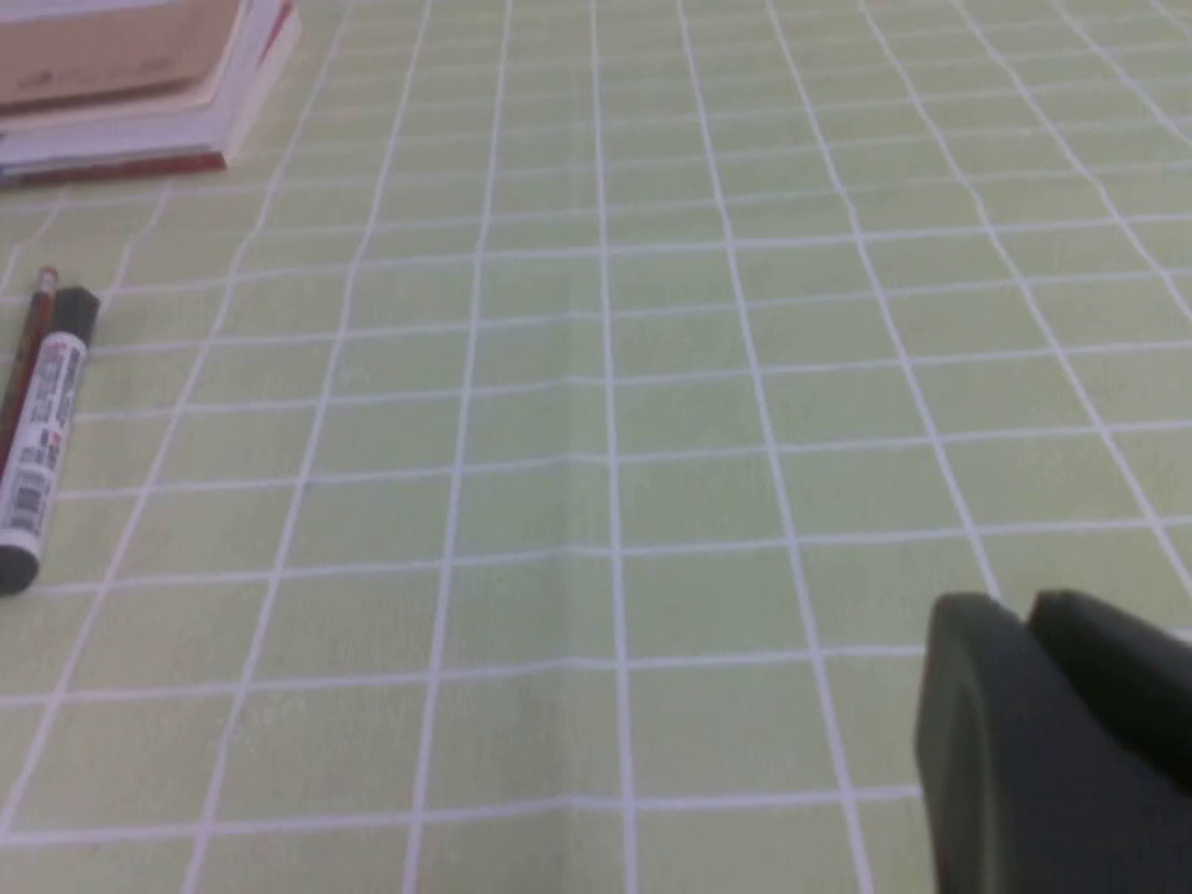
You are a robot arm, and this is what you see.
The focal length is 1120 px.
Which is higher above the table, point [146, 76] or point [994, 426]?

Point [146, 76].

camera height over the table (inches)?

Approximately 8.6 inches.

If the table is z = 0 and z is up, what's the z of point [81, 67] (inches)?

Approximately 0.9 inches.

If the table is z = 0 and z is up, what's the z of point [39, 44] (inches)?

Approximately 0.9 inches.

